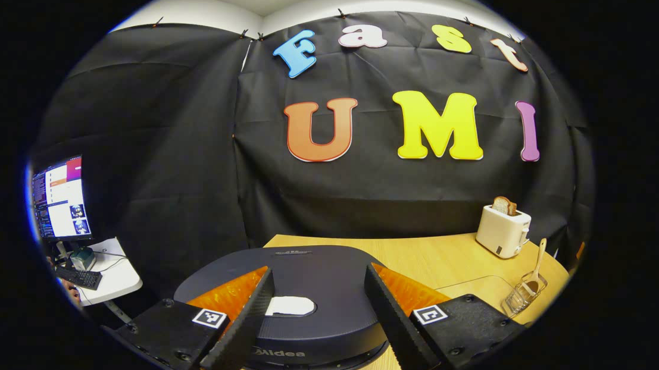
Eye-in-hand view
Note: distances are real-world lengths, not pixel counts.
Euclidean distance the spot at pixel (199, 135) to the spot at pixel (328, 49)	73.2 cm
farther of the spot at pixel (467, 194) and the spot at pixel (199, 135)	The spot at pixel (199, 135)
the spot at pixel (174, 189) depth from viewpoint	58.6 cm
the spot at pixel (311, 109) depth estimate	70.3 cm
